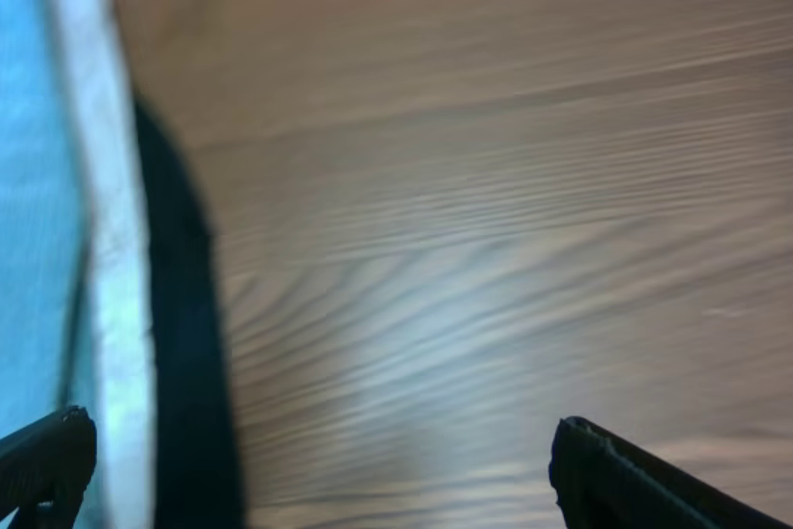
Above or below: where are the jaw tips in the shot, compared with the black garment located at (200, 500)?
above
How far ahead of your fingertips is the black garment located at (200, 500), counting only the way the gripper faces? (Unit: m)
roughly 0.095 m
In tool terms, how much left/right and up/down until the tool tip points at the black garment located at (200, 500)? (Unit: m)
0.065 m to the left, 0.144 m down
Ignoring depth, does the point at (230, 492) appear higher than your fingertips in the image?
no
